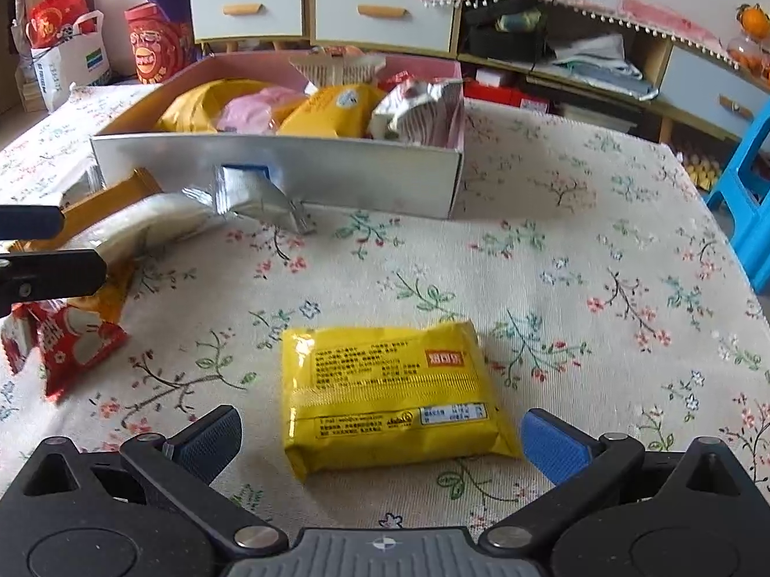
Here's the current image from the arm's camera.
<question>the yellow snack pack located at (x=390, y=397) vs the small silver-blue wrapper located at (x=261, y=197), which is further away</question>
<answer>the small silver-blue wrapper</answer>
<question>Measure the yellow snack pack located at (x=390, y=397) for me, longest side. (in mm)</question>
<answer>79 millimetres</answer>
